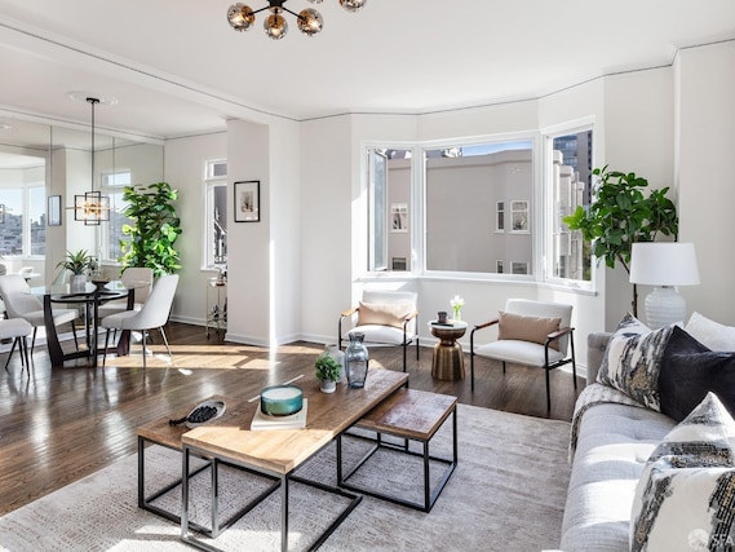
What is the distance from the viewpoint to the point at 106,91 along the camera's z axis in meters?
4.88

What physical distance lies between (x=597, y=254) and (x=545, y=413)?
4.56ft

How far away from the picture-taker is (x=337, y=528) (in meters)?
2.17

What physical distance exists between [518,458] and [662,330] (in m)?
1.09

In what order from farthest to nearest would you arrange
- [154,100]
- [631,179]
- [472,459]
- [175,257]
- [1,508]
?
1. [175,257]
2. [154,100]
3. [631,179]
4. [472,459]
5. [1,508]

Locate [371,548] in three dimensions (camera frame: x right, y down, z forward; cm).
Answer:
(2, 115, 204)

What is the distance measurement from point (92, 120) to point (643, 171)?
6.14 metres

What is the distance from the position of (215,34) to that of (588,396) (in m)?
3.54

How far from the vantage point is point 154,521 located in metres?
2.20

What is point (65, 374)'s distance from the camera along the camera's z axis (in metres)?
4.58

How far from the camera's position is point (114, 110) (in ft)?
18.6

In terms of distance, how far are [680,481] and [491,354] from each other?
9.96 ft

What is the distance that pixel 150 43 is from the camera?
373cm

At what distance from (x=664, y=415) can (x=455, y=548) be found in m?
1.17

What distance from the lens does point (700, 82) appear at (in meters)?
3.73

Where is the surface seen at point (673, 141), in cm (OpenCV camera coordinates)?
(258, -113, 408)

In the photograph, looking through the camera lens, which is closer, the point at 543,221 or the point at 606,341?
the point at 606,341

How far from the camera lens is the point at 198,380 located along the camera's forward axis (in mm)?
4423

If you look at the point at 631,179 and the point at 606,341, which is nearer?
the point at 606,341

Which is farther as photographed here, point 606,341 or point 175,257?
point 175,257

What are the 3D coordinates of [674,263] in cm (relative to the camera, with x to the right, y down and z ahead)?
(205, -9, 323)

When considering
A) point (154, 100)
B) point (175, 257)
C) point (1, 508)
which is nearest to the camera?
point (1, 508)

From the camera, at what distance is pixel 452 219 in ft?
19.0
